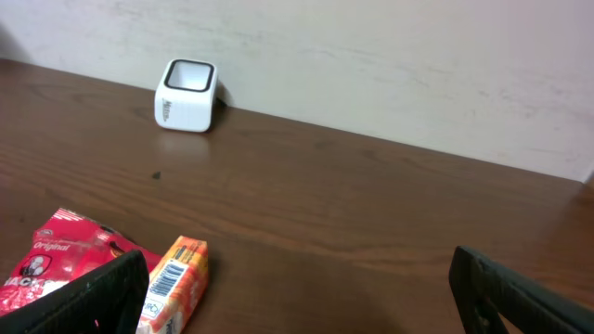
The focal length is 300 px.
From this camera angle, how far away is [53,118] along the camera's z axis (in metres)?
0.46

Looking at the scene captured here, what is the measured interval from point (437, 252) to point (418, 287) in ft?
0.22

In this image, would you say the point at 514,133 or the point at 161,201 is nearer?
the point at 161,201

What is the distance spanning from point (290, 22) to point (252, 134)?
0.20 m

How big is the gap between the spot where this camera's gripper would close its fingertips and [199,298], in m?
0.18

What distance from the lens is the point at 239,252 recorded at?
304 mm

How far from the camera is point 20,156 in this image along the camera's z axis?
373 millimetres

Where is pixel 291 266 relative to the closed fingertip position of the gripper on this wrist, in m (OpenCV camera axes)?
(-0.002, 0.066, 0.205)

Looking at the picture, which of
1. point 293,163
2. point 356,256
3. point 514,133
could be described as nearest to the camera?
point 356,256

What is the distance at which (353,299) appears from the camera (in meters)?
0.28

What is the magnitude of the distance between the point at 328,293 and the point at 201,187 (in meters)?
0.20

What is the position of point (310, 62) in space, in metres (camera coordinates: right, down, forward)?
(0.029, -0.185, 0.540)

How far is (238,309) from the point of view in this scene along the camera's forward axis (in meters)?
0.25

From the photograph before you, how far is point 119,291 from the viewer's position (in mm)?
80

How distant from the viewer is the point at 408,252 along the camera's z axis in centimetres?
34.2

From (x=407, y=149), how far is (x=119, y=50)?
58.9 centimetres

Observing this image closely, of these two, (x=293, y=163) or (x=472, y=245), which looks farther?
(x=293, y=163)

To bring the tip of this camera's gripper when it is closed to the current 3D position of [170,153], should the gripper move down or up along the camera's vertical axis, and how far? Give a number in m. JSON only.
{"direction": "up", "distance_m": 0.052}

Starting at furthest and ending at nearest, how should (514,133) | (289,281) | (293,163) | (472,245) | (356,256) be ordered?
(514,133), (293,163), (472,245), (356,256), (289,281)

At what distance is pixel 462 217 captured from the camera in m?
0.42

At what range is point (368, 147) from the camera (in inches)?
21.76

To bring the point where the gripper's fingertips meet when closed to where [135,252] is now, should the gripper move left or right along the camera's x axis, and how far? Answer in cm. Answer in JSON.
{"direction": "left", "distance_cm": 4.7}

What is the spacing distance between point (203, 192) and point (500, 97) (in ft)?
1.70

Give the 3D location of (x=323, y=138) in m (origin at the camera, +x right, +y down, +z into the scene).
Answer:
(0.054, -0.050, 0.555)

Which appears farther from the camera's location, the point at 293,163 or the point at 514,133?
the point at 514,133

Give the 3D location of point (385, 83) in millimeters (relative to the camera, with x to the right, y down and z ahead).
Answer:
(163, -148, 537)

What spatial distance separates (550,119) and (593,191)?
166mm
